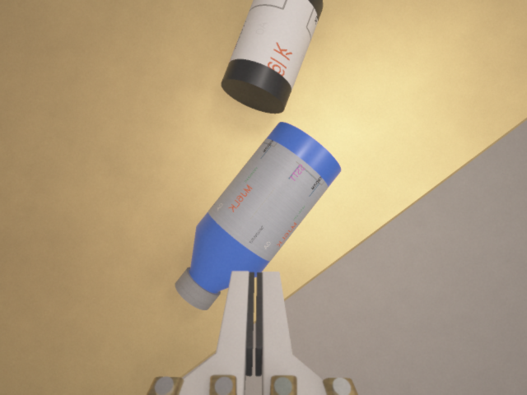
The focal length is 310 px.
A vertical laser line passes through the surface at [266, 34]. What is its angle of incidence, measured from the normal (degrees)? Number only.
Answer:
4
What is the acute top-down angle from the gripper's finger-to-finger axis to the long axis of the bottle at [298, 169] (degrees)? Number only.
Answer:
53
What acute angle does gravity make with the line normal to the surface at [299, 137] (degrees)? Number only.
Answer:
16
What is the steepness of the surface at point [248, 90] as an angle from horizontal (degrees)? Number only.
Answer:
90
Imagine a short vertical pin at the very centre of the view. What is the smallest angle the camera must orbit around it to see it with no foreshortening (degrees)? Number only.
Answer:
86
